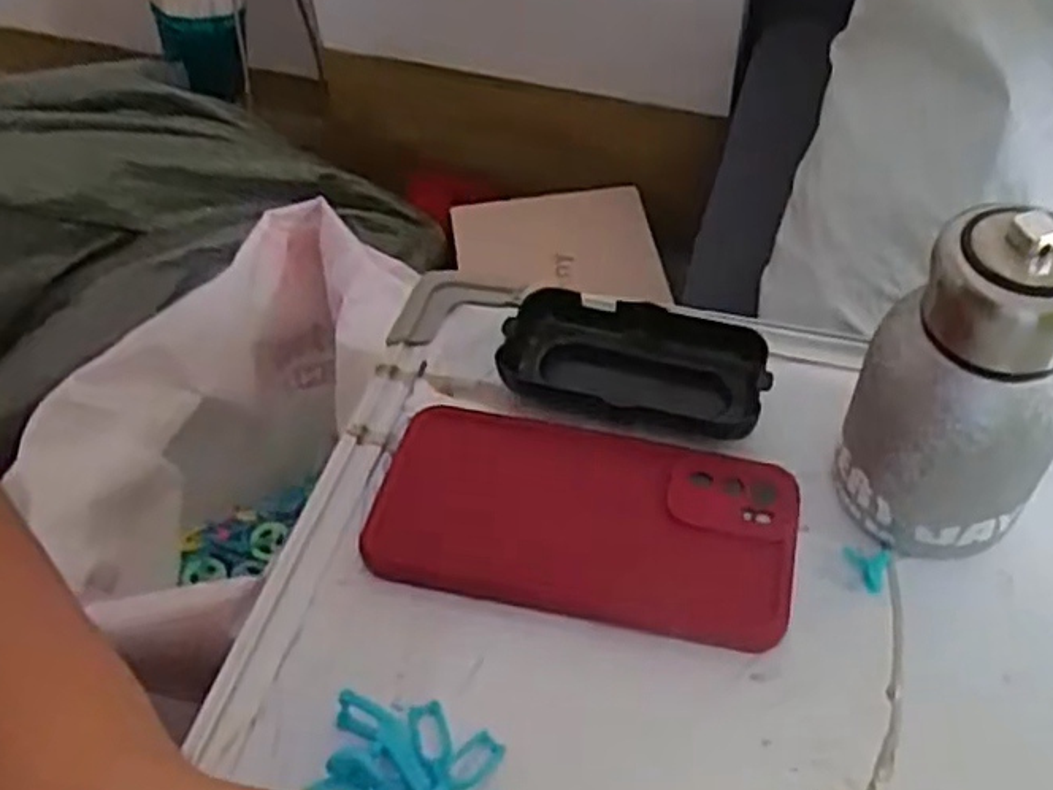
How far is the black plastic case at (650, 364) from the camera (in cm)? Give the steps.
Edges: (502, 332), (770, 385)
Real size across the line of sight ≈ 11.7 cm
Apparent size = √((770 - 502)² + (385 - 332)²) = 273 px
Focal length ≈ 960 px
Depth = focal length · real size / apparent size = 960 · 11.7 / 273 = 41.1 cm
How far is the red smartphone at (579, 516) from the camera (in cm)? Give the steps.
Edges: (382, 483), (796, 565)
Real size across the line of sight ≈ 16.4 cm
Apparent size = √((796 - 382)² + (565 - 483)²) = 422 px
Depth = focal length · real size / apparent size = 960 · 16.4 / 422 = 37.3 cm
